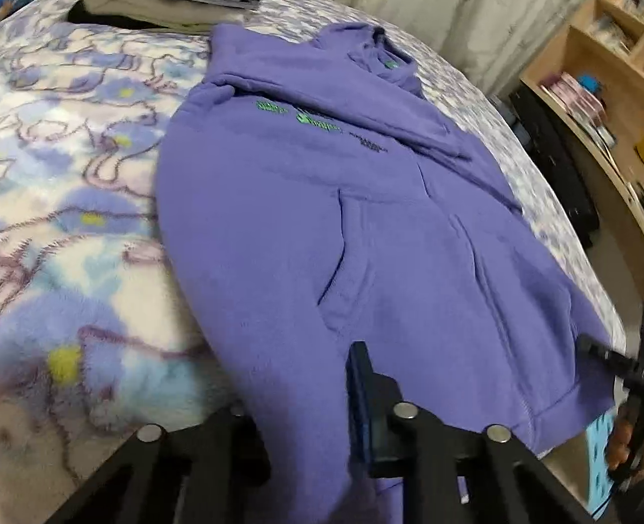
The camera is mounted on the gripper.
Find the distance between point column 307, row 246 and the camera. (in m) roughly 0.158 m
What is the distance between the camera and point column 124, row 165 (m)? roughly 0.155 m
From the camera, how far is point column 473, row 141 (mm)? roughly 496 mm
